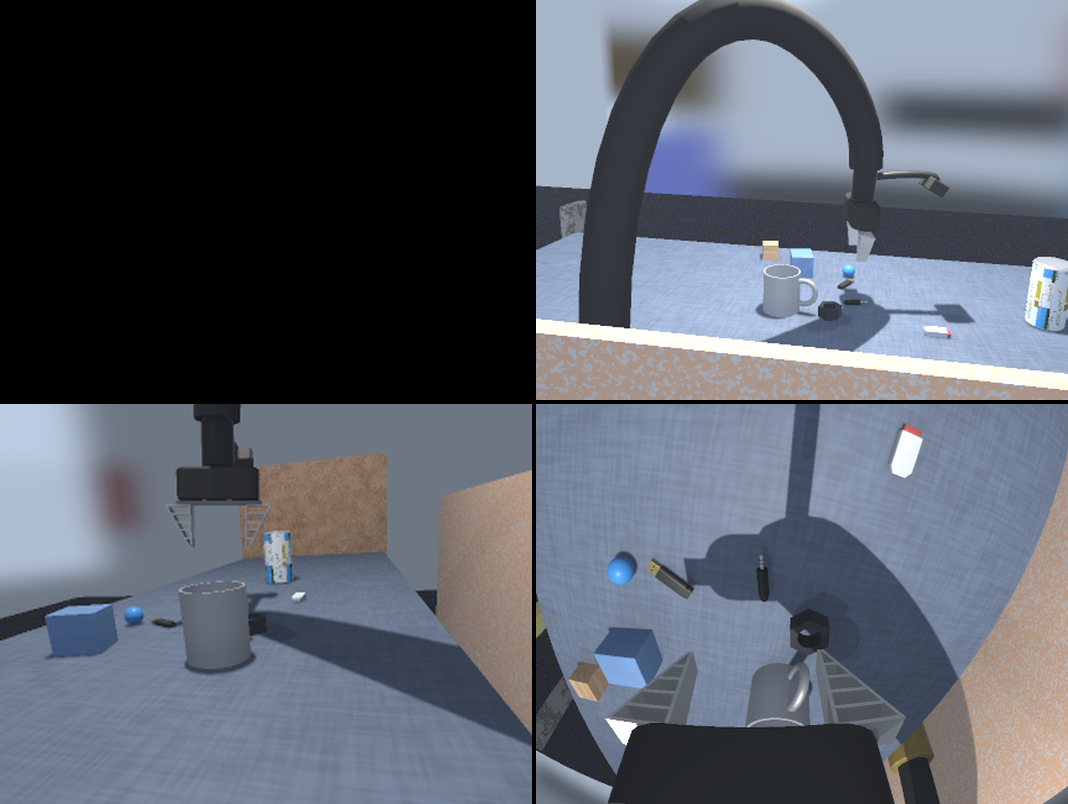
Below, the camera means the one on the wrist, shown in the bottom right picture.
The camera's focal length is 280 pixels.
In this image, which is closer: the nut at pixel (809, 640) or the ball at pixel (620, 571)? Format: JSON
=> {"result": "ball"}
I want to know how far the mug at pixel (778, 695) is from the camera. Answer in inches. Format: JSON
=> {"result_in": 11.0}
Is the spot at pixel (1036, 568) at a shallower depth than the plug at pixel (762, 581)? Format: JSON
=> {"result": false}
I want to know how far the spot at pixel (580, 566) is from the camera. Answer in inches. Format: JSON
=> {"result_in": 9.6}
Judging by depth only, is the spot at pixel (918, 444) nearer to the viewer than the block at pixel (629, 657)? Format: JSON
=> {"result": true}
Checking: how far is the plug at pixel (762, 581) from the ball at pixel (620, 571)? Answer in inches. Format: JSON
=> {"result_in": 5.4}
